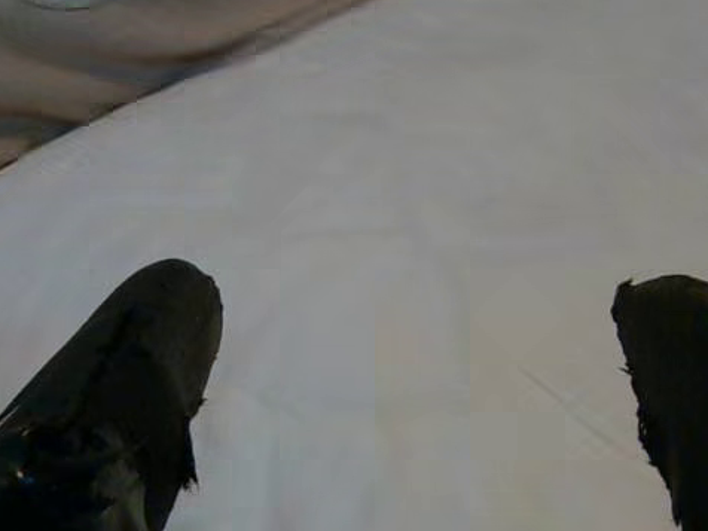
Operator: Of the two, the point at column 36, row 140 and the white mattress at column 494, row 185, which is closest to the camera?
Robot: The white mattress at column 494, row 185
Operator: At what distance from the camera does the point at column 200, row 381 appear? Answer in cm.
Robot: 9.2 cm
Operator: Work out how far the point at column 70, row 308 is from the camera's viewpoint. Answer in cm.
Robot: 29.4 cm
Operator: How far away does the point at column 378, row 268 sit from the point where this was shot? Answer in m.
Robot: 0.301 m
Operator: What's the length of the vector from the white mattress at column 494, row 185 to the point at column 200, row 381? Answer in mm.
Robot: 279 mm
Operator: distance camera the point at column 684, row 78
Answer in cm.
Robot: 42.2 cm
